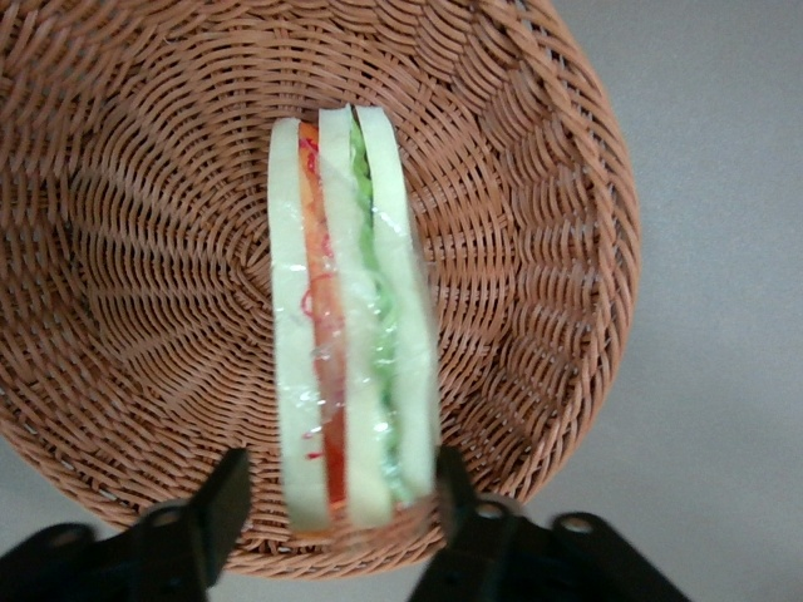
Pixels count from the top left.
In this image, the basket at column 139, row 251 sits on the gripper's left.
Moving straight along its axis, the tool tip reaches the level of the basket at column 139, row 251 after 3.2 in.
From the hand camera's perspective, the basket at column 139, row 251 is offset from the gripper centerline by 2.6 in up.
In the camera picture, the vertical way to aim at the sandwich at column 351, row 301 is up.
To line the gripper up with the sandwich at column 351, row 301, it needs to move 0.2 in to the left.
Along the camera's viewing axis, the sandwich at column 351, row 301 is 6.0 in out.
